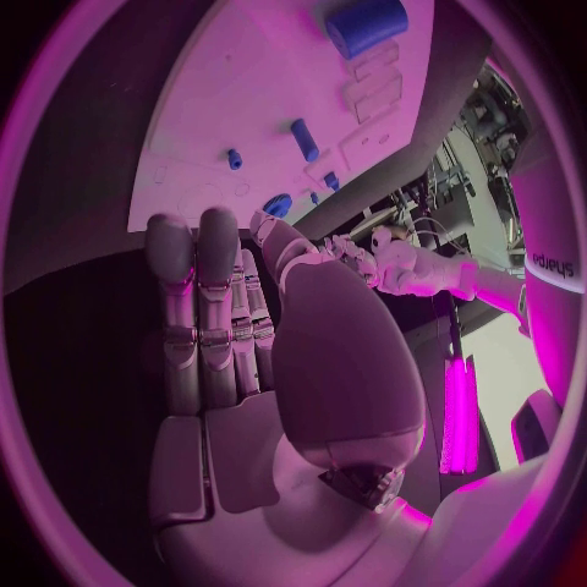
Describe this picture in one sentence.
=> A robotic hand is seen up close under pinkish-purple light, with a pale board holding several blue pieces beyond its fingers and cluttered equipment on the right.
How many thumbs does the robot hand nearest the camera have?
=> Just one
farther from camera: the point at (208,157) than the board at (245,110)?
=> Yes.
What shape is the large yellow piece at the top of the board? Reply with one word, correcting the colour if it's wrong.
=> Blue
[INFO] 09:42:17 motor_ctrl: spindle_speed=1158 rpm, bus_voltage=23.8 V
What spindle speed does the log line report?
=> 1158 rpm
